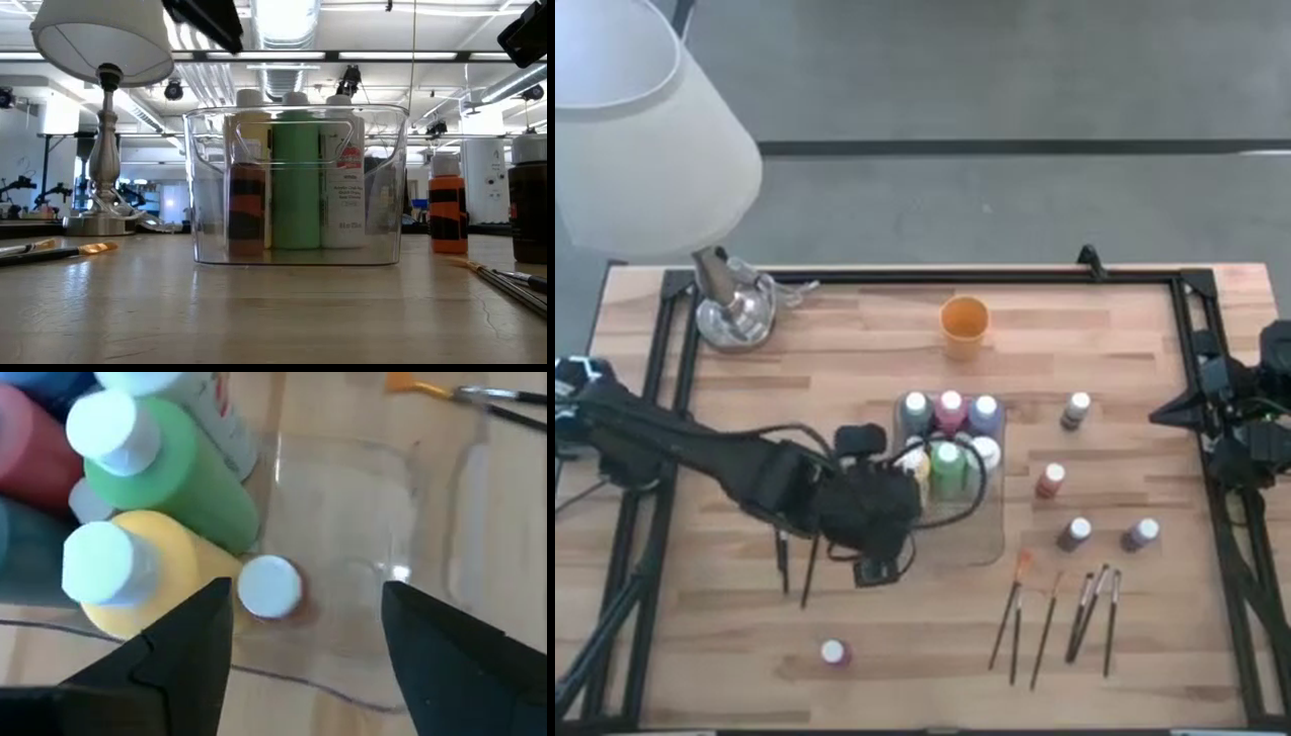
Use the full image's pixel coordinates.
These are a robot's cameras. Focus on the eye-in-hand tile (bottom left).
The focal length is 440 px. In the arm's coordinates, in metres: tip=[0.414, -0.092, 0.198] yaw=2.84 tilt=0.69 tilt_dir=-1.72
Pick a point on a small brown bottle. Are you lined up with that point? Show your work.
Small brown bottle: at (267, 588)
Where the gripper would land, going straight down: (322, 643)
Error right in the picture ≈ -0.021 m
Error up in the picture ≈ 0.018 m
Picture right, in the arm's axes = (cos(yaw), sin(yaw)) = (cos(2.84), sin(2.84)) = (-0.955, 0.297)
Picture up, in the arm's axes = (-sin(yaw), cos(yaw)) = (-0.297, -0.955)
Move = error right · picture right + error up · picture up = -0.021 · (-0.955, 0.297) + 0.018 · (-0.297, -0.955) = (0.015, -0.023) m
Target = tip + move = (0.414, -0.092) + (0.015, -0.023) = (0.429, -0.115) m
Length of the move = √(0.015² + (-0.023)²) = 0.027 m
Lined up (within 0.02 m)? 0.027 ≥ 0.02, so no
